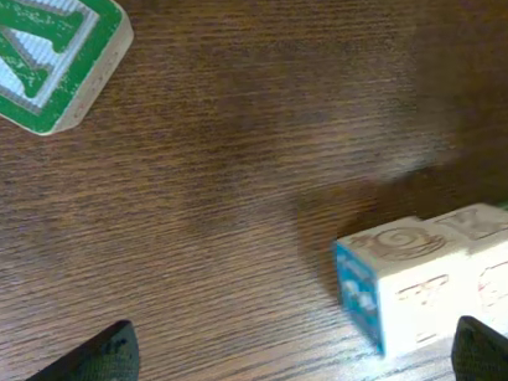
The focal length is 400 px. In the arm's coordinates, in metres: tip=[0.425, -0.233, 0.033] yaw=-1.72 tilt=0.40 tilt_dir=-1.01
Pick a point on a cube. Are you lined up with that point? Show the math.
Cube: pixel (13, 42)
Spot straight below the gripper: (257, 276)
Error right in the image ≈ -0.053 m
Error up in the image ≈ 0.065 m
Image right, in the arm's axes = (cos(yaw), sin(yaw)) = (cos(-1.72), sin(-1.72)) = (-0.149, -0.989)
Image up, in the arm's axes = (-sin(yaw), cos(yaw)) = (0.989, -0.149)
Move = error right * image right + error up * image up = -0.053 * (-0.149, -0.989) + 0.065 * (0.989, -0.149) = (0.072, 0.043) m
Goal = tip + move = (0.425, -0.233) + (0.072, 0.043) = (0.497, -0.190) m
Length of the move = sqrt(0.072^2 + 0.043^2) = 0.084 m
Lined up (within 0.02 m)? 0.084 >= 0.02, so no
